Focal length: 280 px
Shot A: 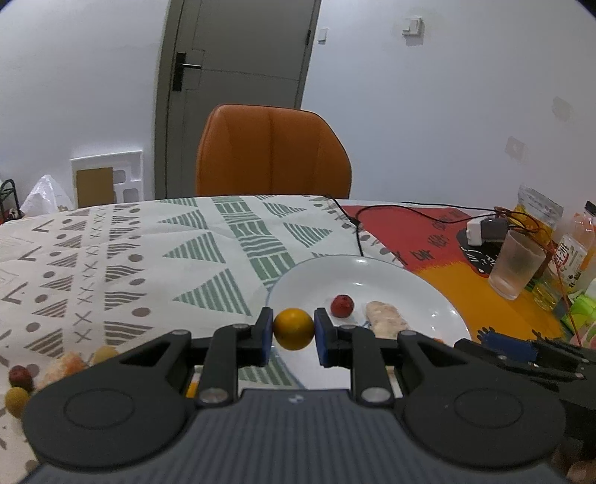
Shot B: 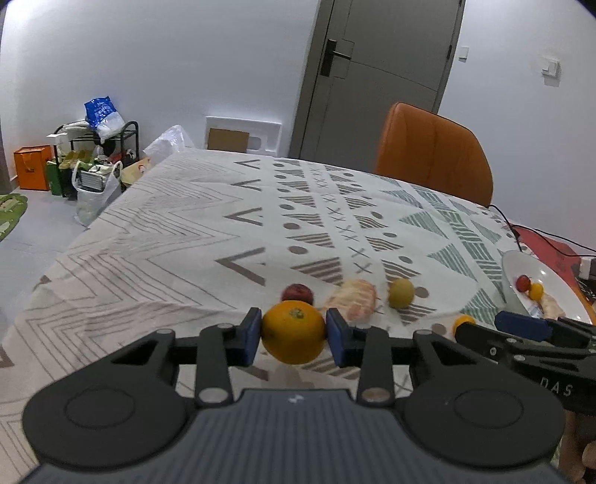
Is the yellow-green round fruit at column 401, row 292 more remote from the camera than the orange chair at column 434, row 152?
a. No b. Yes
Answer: a. No
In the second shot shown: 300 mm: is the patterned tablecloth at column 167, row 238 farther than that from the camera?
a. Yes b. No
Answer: b. No
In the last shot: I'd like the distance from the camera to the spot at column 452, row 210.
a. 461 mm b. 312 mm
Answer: a. 461 mm
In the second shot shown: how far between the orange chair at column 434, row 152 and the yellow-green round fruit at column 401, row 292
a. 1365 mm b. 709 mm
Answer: b. 709 mm
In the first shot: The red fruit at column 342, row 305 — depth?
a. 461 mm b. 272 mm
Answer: b. 272 mm
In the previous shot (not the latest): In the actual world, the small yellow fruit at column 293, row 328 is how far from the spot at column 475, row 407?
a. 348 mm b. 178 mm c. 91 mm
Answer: c. 91 mm
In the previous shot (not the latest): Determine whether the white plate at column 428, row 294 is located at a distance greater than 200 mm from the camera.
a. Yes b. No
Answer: a. Yes
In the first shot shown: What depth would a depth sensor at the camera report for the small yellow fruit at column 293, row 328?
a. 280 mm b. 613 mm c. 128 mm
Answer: c. 128 mm
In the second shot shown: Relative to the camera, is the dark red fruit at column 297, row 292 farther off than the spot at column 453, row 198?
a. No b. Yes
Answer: a. No
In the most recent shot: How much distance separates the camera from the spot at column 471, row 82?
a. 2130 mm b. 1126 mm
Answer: b. 1126 mm
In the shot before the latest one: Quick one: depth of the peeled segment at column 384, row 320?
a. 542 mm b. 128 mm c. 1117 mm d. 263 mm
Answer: d. 263 mm
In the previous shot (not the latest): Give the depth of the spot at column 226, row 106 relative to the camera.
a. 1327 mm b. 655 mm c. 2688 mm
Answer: b. 655 mm
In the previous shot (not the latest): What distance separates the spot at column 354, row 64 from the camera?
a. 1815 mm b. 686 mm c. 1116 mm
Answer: c. 1116 mm
